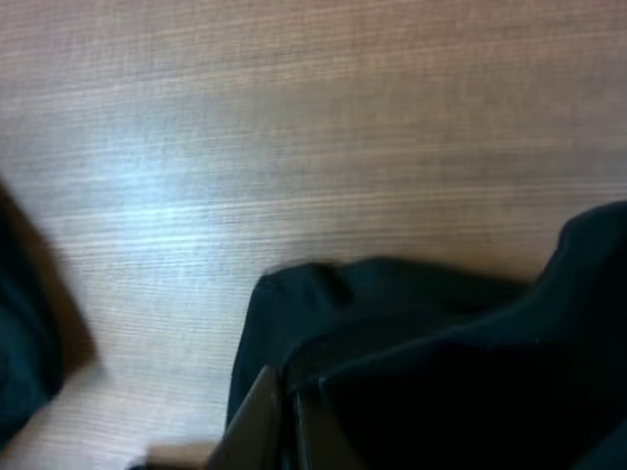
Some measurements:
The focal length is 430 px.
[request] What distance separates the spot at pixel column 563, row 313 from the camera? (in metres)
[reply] approximately 0.188 metres
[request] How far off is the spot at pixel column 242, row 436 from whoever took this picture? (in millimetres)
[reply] approximately 62 millimetres
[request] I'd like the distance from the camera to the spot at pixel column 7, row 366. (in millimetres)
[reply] approximately 191 millimetres
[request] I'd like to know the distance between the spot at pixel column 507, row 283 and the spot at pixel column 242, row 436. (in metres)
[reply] approximately 0.160 metres
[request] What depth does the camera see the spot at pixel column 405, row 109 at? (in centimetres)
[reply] approximately 19.9 centimetres
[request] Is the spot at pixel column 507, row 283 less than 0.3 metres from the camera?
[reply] yes
